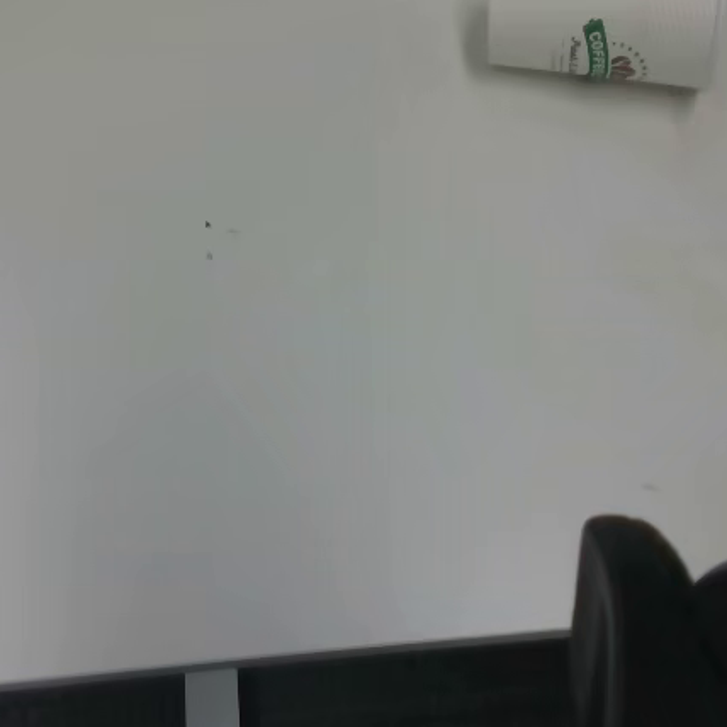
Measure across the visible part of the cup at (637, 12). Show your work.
Physical size ≈ 12.2 cm
Edges: (486, 12), (721, 12)
Size in pixels = 721 − 486 = 235 px
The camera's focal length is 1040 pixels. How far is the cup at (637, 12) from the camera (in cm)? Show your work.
Distance = focal length × physical size / size in pixels = 1040 × 12.2 / 235 = 54.0 cm
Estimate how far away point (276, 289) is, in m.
0.551
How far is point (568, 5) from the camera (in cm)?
55.9
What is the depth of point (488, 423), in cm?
51.1
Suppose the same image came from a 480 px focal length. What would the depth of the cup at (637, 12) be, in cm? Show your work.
Distance = focal length × physical size / size in pixels = 480 × 12.2 / 235 = 24.9 cm
